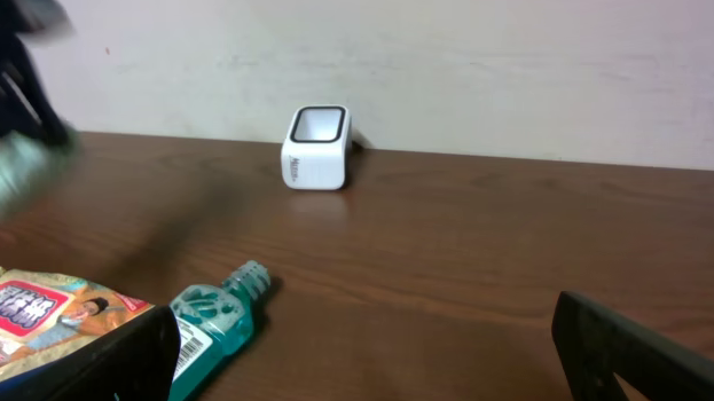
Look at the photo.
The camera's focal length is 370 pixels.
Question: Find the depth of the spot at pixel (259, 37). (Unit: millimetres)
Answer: Around 590 mm.

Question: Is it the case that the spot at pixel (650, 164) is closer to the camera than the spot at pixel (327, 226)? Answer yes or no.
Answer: No.

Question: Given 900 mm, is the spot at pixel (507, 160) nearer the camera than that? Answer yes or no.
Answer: Yes.

